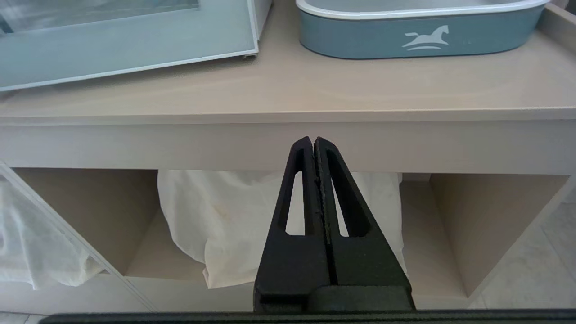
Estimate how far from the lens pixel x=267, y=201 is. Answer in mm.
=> It's about 598 mm away.
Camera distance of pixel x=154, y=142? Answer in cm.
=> Looks like 37.8 cm.
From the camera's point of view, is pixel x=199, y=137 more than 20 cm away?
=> Yes.
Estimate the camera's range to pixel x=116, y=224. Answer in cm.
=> 70.3 cm.
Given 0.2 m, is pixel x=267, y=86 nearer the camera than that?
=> No.
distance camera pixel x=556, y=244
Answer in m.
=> 1.078 m, roughly.
